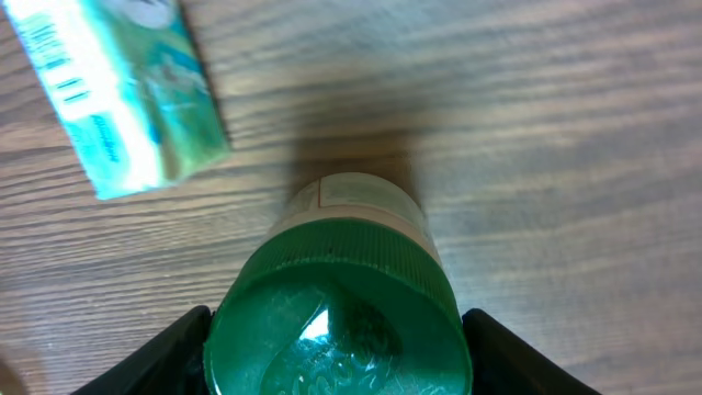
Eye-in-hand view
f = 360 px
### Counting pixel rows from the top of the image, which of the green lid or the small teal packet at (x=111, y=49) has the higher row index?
the green lid

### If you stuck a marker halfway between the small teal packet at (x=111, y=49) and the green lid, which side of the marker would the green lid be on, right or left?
right

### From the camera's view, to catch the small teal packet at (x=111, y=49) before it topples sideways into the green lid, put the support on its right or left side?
right

